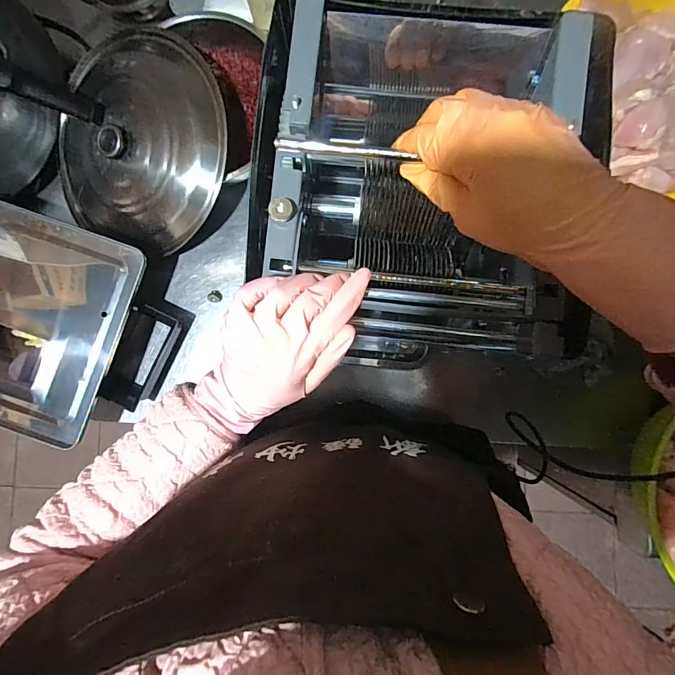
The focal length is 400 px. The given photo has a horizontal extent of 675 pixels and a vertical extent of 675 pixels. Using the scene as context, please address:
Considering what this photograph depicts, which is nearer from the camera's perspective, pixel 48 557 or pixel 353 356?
pixel 48 557

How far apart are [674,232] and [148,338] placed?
0.634 m

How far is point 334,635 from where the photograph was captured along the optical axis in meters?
0.153

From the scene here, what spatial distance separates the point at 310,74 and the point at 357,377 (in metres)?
0.407

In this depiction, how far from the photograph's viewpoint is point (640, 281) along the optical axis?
0.210 m

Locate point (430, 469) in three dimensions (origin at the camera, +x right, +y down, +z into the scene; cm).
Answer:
(5.9, 8.4, 26.0)

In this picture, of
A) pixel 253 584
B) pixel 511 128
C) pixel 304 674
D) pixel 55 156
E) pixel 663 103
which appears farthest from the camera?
pixel 55 156

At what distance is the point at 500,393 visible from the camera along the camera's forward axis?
625 mm

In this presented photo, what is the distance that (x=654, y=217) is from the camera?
0.678 feet

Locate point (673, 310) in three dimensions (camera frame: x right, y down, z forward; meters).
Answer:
(0.170, -0.014, 0.210)

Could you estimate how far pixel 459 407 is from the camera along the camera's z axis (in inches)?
24.90

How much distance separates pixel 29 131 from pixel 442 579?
2.353ft

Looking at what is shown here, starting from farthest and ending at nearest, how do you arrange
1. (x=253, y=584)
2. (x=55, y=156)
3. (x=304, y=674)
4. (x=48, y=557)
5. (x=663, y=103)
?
(x=55, y=156) > (x=663, y=103) > (x=48, y=557) > (x=253, y=584) > (x=304, y=674)

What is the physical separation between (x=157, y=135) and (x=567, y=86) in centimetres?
48.4

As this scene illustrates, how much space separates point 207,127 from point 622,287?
1.680 feet

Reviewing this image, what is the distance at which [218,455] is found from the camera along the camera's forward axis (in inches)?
13.08

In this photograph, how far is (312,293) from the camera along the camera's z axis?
298 millimetres

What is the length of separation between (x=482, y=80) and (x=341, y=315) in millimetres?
353

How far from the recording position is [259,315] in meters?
0.295

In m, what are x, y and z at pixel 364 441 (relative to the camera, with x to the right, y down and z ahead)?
(0.020, 0.077, 0.299)

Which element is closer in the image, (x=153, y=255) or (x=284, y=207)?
(x=284, y=207)

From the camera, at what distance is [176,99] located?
52.6cm

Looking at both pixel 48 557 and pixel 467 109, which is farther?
pixel 48 557
